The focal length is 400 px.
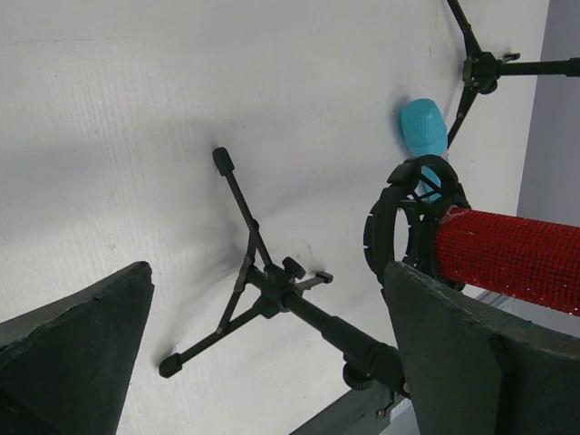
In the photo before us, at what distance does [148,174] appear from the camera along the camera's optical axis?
287mm

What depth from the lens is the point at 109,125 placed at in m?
0.262

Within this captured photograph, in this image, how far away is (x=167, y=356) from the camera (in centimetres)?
33.7

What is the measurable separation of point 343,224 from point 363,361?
20.4 cm

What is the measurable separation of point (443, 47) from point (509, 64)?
0.077 m

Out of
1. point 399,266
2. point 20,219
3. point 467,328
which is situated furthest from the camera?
point 20,219

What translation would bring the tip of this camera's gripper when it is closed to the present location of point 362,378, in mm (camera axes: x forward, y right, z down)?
(106, 54, 84)

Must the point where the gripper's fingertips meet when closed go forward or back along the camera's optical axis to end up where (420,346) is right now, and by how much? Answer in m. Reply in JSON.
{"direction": "back", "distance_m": 0.034}

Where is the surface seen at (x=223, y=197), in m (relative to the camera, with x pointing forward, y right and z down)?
(0.332, -0.057, -0.017)

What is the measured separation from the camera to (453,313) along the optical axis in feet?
0.313

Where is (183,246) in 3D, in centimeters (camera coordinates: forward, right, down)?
(32.0, -8.8, 2.4)

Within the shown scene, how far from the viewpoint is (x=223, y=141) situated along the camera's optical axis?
1.045 feet

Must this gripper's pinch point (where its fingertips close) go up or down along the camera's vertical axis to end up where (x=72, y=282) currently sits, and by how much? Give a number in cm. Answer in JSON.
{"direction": "down", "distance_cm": 2.6}

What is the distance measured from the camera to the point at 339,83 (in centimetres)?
38.0

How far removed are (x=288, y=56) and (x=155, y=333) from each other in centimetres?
26.1

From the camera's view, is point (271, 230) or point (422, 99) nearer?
point (271, 230)

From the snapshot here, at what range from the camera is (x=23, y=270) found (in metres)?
0.251

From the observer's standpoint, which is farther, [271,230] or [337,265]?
[337,265]

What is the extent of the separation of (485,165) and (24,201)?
23.02 inches

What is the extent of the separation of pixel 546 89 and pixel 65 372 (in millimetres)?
759

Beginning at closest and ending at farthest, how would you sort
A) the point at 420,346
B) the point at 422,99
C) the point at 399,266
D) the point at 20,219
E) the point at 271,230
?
the point at 420,346 < the point at 399,266 < the point at 20,219 < the point at 271,230 < the point at 422,99

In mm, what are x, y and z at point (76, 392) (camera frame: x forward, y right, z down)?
(88, -50, 41)

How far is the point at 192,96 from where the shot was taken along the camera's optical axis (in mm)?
293

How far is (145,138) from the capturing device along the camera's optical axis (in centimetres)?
27.9

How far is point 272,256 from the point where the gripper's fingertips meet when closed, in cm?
23.5

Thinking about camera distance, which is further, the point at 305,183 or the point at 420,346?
the point at 305,183

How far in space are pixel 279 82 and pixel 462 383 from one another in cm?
29.5
